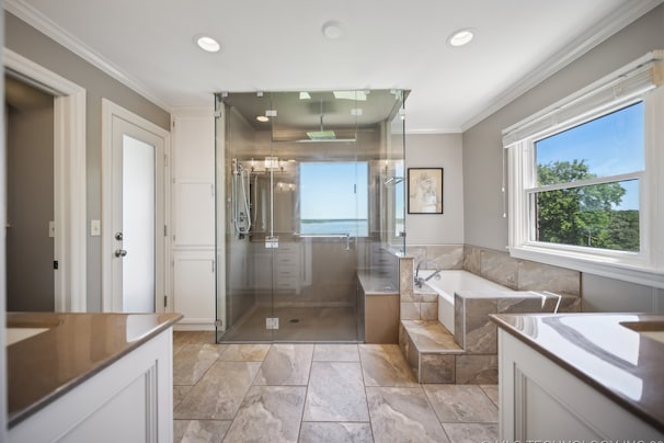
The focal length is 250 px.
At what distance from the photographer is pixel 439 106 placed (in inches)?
110

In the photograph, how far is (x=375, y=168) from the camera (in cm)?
298

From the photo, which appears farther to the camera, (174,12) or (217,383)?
(217,383)

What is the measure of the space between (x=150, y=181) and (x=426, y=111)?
303cm

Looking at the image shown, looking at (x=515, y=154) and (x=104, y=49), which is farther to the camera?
(x=515, y=154)

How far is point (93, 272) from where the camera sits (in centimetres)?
191

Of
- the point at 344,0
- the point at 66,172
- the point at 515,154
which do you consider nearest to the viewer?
the point at 344,0

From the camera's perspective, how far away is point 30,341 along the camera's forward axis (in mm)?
751

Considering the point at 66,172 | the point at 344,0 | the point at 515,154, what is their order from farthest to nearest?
the point at 515,154
the point at 66,172
the point at 344,0

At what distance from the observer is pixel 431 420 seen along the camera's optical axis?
1.50 m

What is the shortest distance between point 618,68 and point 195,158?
3433 millimetres

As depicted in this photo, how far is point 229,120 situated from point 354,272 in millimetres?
2154

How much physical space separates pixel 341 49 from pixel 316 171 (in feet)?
4.20

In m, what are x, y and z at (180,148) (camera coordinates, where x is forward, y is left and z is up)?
(2.77, 1.66, 0.79)

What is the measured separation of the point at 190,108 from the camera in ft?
9.05

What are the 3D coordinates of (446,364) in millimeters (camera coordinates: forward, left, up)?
(1850, -841, -1052)

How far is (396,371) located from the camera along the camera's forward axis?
200 cm

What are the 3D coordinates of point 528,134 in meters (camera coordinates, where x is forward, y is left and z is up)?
(2.18, -1.67, 0.74)

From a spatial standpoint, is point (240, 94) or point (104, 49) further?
point (240, 94)

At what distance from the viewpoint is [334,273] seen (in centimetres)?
298

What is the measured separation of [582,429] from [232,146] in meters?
3.10

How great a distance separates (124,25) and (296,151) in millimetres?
1622

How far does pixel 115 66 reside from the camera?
6.70 ft
